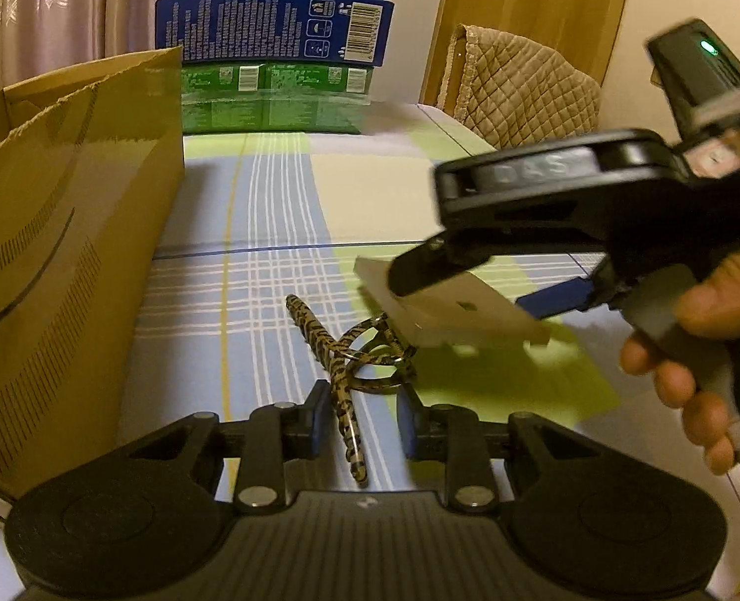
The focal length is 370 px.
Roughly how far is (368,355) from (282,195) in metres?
0.19

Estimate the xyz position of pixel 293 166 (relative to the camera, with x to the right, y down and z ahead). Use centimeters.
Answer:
(-7.8, -13.7, 35.7)

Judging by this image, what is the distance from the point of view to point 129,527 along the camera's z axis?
0.143 feet

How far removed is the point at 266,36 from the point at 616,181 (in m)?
0.41

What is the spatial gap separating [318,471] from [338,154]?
0.34 m

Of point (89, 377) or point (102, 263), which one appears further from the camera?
point (102, 263)

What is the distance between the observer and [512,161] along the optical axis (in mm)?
98

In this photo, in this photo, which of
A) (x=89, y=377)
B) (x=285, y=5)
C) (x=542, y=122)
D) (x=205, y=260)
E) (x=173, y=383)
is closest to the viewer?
(x=89, y=377)

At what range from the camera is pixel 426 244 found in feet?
0.49

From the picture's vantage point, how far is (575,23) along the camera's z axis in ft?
1.85

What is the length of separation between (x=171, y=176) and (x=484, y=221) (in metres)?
0.27

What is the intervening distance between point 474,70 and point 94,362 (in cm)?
69.3

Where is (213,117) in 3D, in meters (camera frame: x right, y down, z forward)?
(-0.192, -0.226, 0.388)

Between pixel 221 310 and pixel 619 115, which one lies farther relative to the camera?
pixel 619 115

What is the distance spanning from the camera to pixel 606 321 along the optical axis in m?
0.25

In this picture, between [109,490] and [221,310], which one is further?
[221,310]

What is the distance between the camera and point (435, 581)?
0.134 ft

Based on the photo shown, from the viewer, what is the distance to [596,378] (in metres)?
0.21

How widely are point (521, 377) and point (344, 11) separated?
418 millimetres

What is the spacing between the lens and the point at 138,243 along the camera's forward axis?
0.19 metres

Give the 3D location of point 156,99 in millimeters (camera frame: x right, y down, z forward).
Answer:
(-144, -137, 193)

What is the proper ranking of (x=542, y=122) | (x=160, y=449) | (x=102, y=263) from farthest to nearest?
(x=542, y=122)
(x=102, y=263)
(x=160, y=449)

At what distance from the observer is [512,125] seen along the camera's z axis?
2.142 feet
